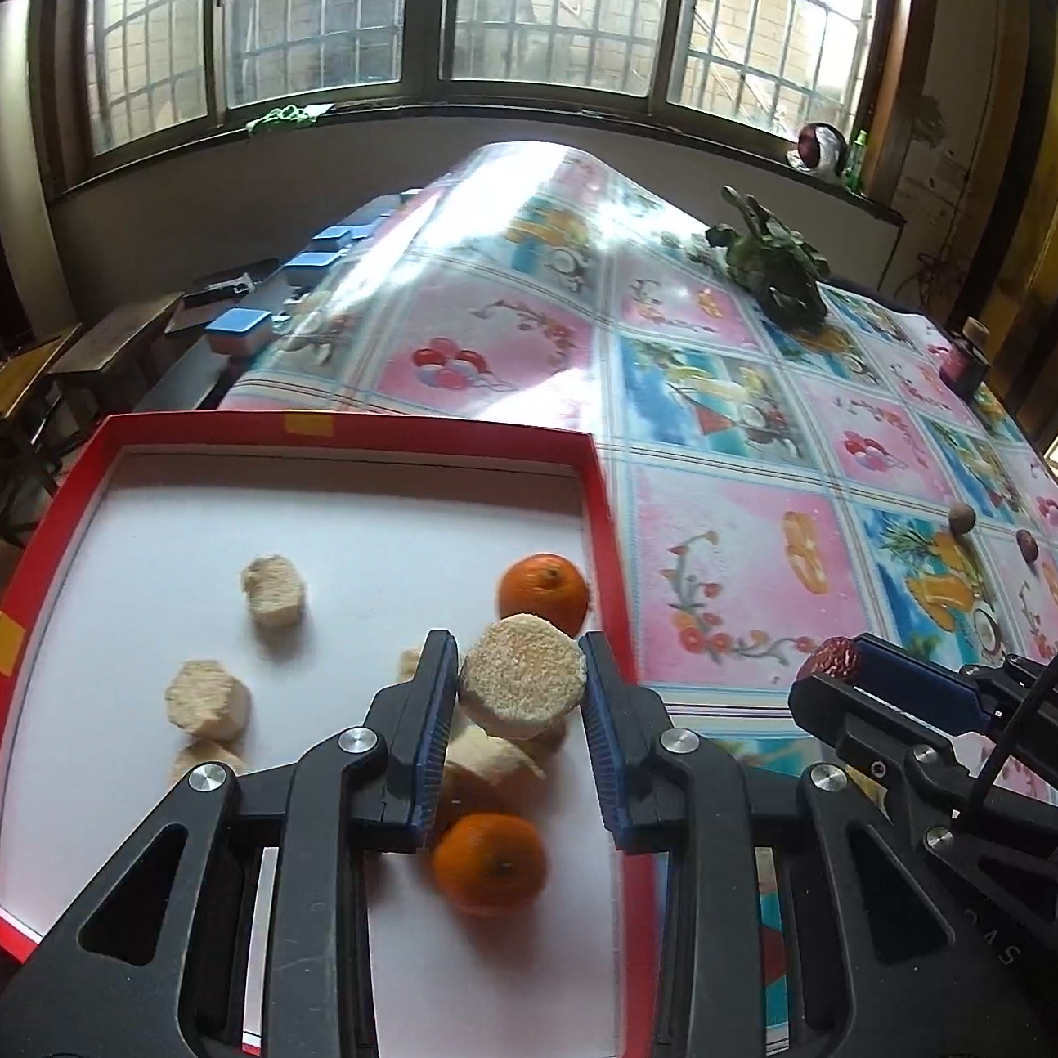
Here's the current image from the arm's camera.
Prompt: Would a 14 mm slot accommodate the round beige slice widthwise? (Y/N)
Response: N.

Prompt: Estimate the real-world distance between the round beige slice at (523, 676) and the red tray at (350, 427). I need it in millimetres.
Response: 165

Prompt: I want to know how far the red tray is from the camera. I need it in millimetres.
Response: 226

